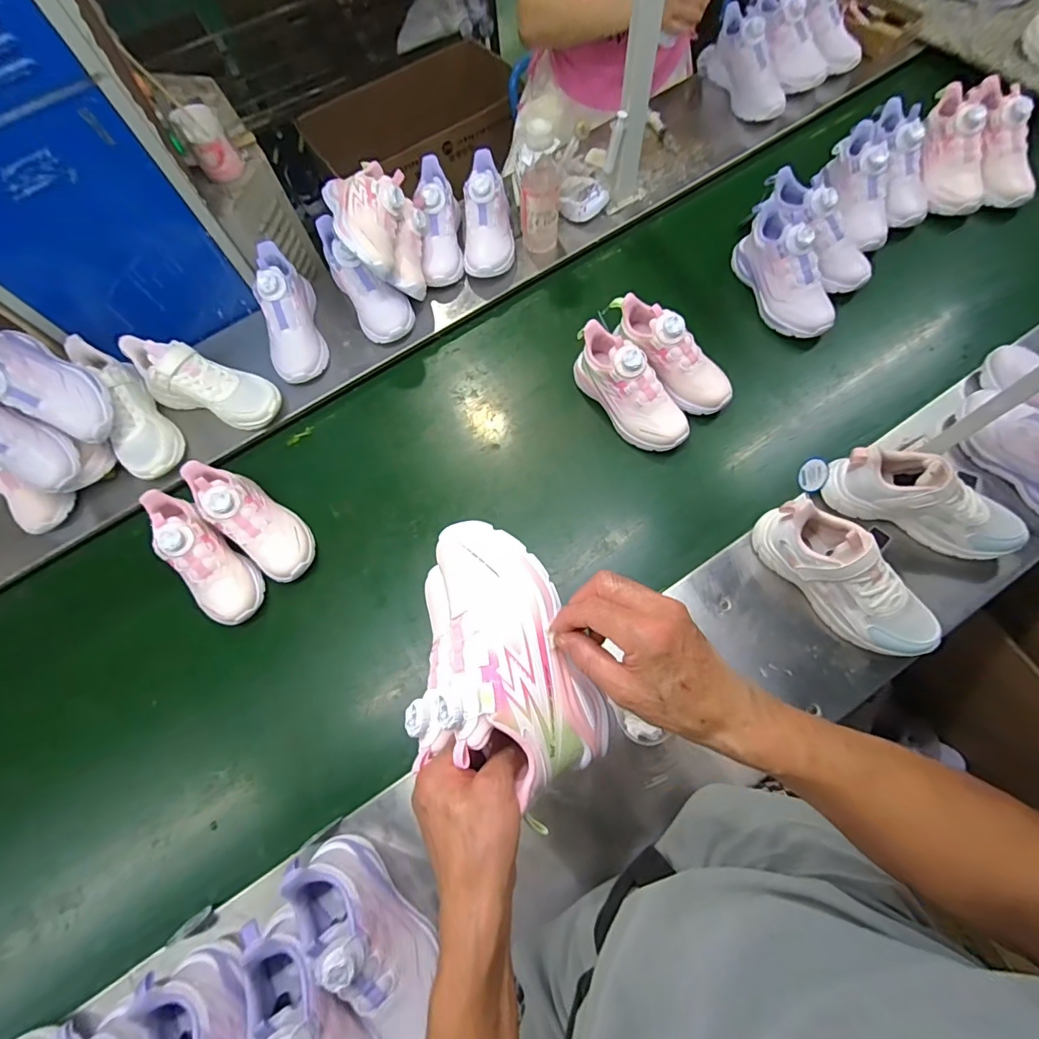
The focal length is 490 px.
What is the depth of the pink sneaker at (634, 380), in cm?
72.7
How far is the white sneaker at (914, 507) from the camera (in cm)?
61.3
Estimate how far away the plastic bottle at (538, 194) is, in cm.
79.9
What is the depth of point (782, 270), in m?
0.746
